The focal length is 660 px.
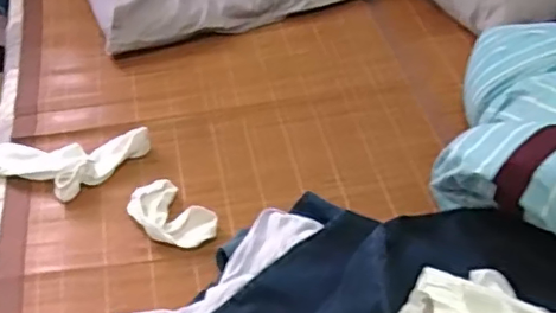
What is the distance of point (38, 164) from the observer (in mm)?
1117

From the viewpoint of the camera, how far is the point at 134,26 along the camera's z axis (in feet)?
4.30

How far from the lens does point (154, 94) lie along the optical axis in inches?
50.14

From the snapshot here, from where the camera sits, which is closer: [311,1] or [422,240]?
[422,240]

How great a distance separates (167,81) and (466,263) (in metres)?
0.69

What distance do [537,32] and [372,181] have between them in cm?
35.4

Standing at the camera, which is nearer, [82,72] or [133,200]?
[133,200]

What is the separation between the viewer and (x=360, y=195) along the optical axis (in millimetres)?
1092

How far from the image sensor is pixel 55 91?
1264 mm

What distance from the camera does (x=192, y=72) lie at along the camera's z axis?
1308mm

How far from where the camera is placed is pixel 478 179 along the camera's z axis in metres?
0.86

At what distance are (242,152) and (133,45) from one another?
0.36 metres

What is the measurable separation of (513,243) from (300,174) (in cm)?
36.7

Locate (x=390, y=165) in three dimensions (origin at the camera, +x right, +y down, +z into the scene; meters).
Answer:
(0.190, 0.014, 1.136)

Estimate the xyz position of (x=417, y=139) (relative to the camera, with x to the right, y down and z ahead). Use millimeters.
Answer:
(243, -31, 1170)

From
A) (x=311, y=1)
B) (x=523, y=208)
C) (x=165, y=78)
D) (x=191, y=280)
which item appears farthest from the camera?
(x=311, y=1)

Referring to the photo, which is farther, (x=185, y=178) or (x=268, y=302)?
(x=185, y=178)

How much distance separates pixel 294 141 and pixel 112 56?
43.5 cm

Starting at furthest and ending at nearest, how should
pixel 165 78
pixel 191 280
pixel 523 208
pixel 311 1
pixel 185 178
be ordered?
pixel 311 1 → pixel 165 78 → pixel 185 178 → pixel 191 280 → pixel 523 208

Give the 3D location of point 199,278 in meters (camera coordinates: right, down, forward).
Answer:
(-0.116, 0.178, 0.985)

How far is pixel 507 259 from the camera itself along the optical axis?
87.8 cm

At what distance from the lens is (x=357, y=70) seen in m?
1.31

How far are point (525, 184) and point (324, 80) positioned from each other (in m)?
0.56
